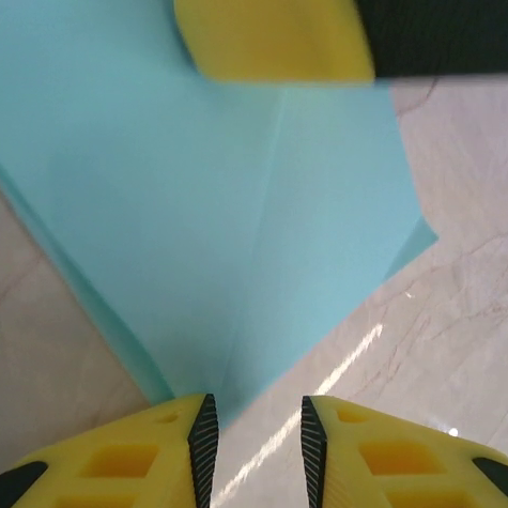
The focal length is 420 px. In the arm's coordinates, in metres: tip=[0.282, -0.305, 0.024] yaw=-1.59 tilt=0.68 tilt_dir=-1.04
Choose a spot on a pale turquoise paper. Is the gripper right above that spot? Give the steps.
Pale turquoise paper: at (218, 219)
Going straight down, the gripper lands at: (239, 404)
Offset right in the picture ≈ -0.005 m
Offset up in the picture ≈ 0.044 m
Picture right, in the arm's axes = (cos(yaw), sin(yaw)) = (cos(-1.59), sin(-1.59)) = (-0.019, -1.000)
Picture up, in the arm's axes = (-sin(yaw), cos(yaw)) = (1.000, -0.019)
Move = offset right × picture right + offset up × picture up = -0.005 × (-0.019, -1.000) + 0.044 × (1.000, -0.019) = (0.044, 0.004) m
New position = tip + move = (0.282, -0.305) + (0.044, 0.004) = (0.326, -0.301) m
Length of the move = √(0.044² + 0.004²) = 0.044 m
Lined up (within 0.02 m)? 0.044 ≥ 0.02, so no
